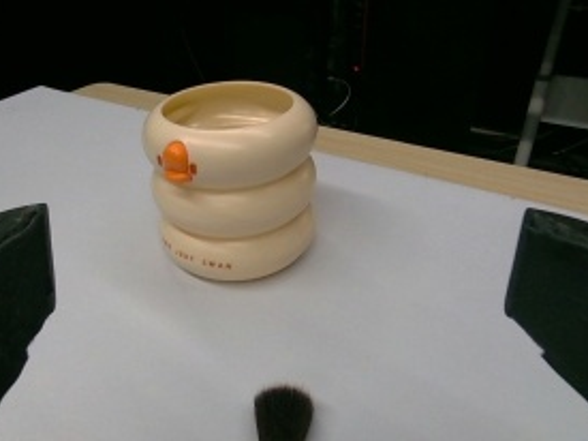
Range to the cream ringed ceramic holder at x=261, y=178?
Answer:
24.7 cm.
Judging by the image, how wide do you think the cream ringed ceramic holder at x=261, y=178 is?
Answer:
Just about 9.5 cm.
